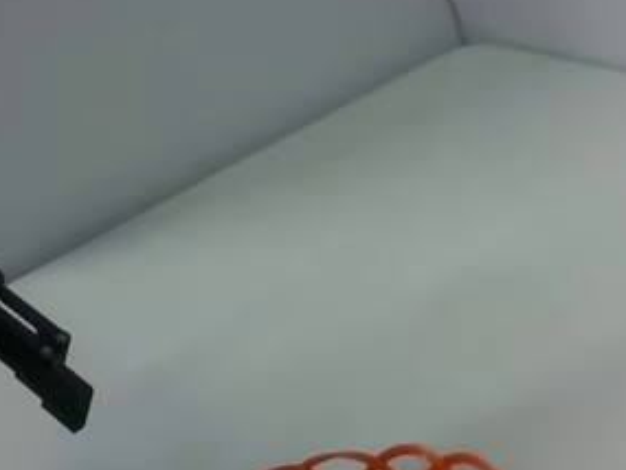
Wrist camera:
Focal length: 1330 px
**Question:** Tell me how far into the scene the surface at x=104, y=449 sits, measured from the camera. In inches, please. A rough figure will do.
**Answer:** 25 in

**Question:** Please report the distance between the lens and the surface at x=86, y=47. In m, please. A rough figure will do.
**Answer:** 0.86 m

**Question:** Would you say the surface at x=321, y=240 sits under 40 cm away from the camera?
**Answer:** no

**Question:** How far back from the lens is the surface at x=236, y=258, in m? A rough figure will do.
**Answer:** 0.79 m

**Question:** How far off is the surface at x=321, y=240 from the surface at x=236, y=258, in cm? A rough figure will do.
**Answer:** 6 cm

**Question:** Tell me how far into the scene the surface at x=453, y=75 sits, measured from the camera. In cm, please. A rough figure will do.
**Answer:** 92 cm

